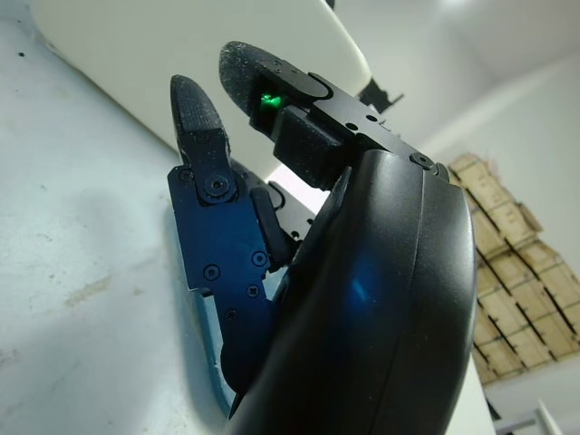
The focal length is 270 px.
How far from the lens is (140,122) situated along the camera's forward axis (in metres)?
0.244

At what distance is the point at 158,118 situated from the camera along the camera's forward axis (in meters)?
0.239

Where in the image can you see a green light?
(268, 97)
